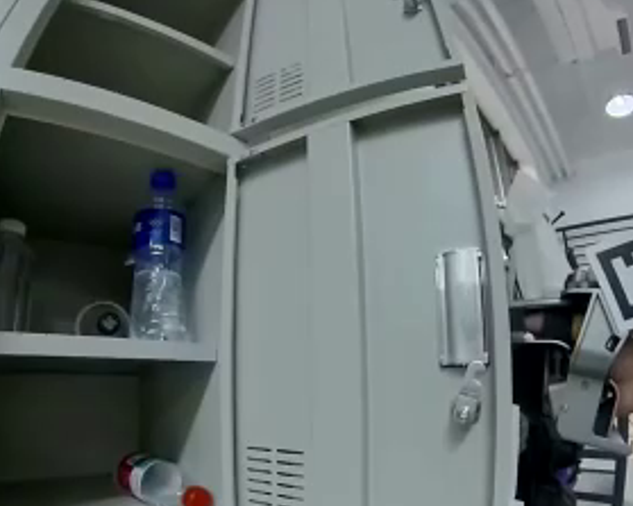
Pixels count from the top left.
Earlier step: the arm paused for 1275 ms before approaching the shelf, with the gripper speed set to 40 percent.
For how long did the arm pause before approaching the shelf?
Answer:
1275 ms
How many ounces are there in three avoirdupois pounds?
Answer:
There are 48 ounces in three avoirdupois pounds.
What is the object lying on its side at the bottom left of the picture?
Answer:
It is a plastic bottle with an orange-red cap.
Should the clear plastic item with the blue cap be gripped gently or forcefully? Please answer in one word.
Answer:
Gently
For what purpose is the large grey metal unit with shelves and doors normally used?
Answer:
Storing belongings
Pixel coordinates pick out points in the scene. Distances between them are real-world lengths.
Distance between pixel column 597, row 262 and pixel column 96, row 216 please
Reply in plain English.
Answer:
The real-world distance between pixel column 597, row 262 and pixel column 96, row 216 is approximately 24.3 inches.
